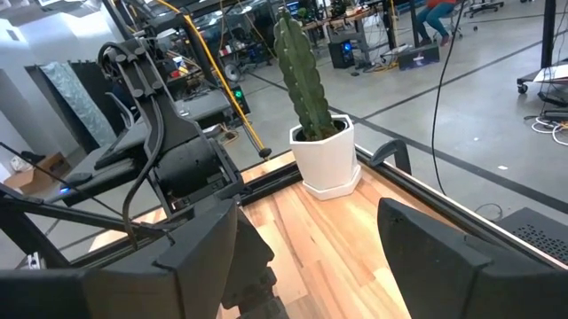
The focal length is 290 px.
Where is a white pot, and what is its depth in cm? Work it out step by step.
Pixel: (326, 159)
Opposite edges: (298, 165), (354, 151)
Size in the image = sqrt((354 - 298)**2 + (165 - 151)**2) = 58 px
Actual size ~ 11.7 cm
Depth = focal length * actual size / size in the image = 290 * 11.7 / 58 = 58.5 cm
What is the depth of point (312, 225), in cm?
55.3
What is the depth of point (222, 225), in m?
0.083
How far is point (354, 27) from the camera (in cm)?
518.7
